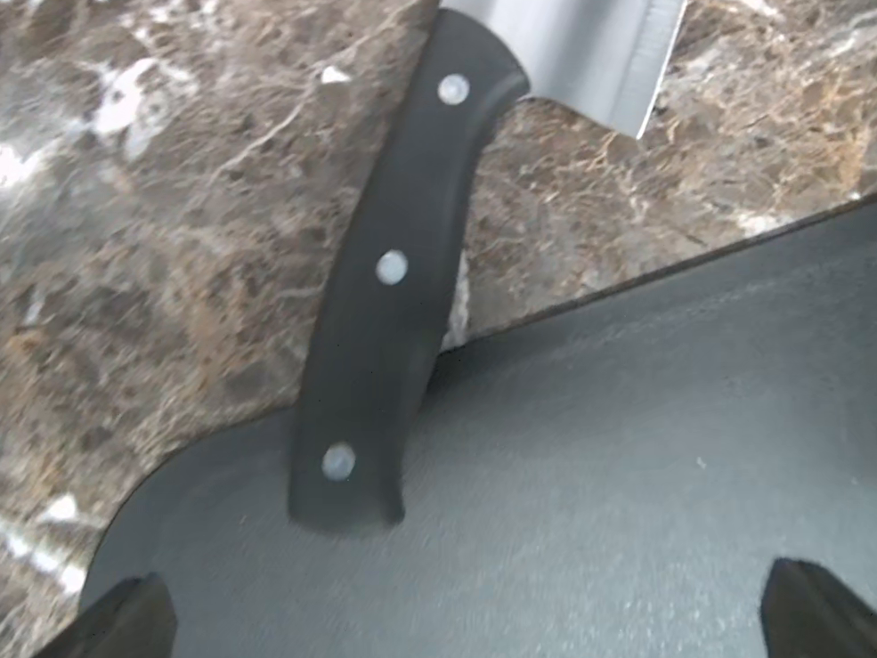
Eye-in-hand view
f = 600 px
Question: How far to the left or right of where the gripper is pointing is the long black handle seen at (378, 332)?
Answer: 2.0 centimeters to the left

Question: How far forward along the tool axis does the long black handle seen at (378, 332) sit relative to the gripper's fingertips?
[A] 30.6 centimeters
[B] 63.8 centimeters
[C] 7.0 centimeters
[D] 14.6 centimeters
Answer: C

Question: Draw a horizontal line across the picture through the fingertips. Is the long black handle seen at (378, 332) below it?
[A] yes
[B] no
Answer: B

